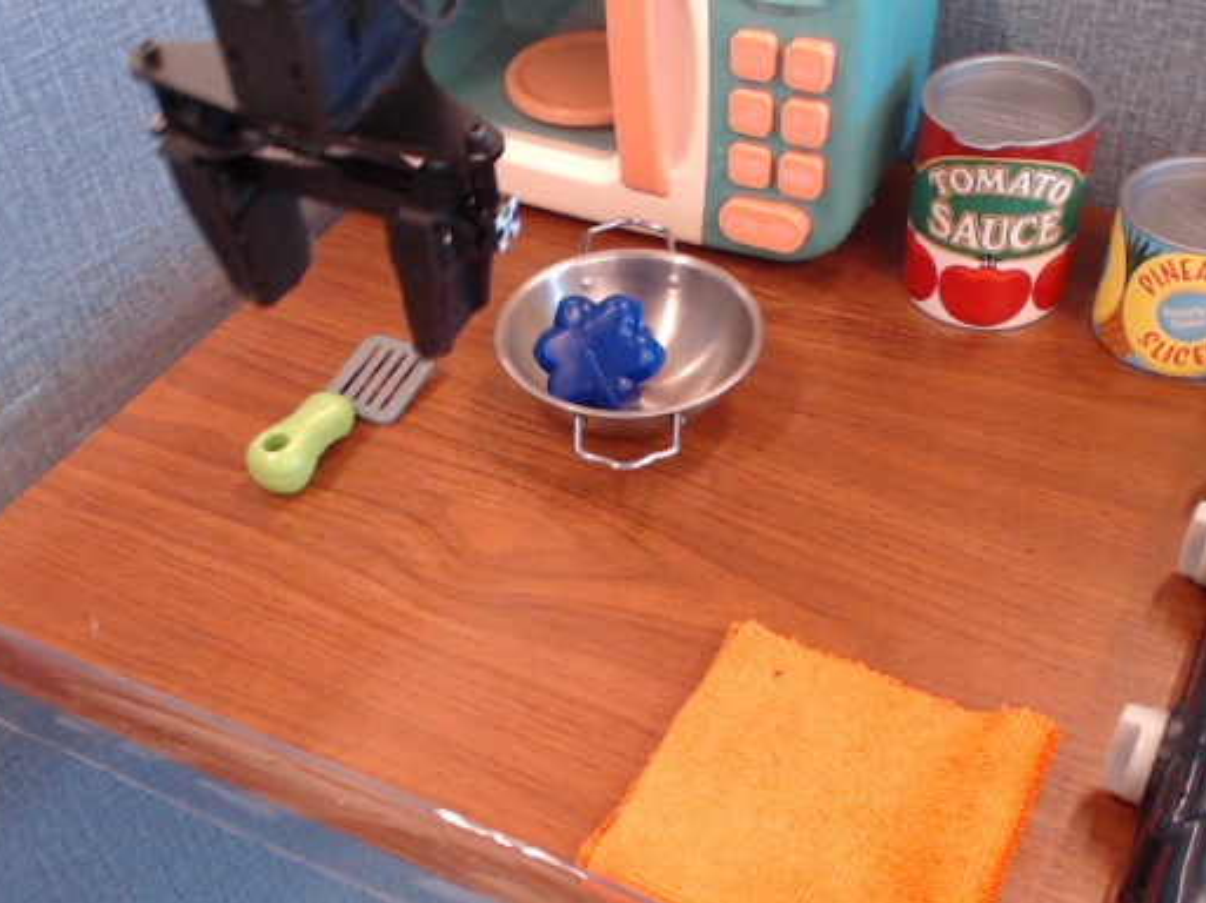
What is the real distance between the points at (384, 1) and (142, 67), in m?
0.07
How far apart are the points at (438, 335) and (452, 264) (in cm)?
2.5
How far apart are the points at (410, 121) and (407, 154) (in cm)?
1.0
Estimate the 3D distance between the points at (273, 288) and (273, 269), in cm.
0.5
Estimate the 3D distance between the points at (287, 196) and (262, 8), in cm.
8.3
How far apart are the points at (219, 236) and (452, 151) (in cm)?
8.4
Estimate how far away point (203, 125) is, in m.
0.36
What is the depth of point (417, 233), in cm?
34.0
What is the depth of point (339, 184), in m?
0.35
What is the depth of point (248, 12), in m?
0.31
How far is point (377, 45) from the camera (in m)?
0.34
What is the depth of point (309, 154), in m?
0.36
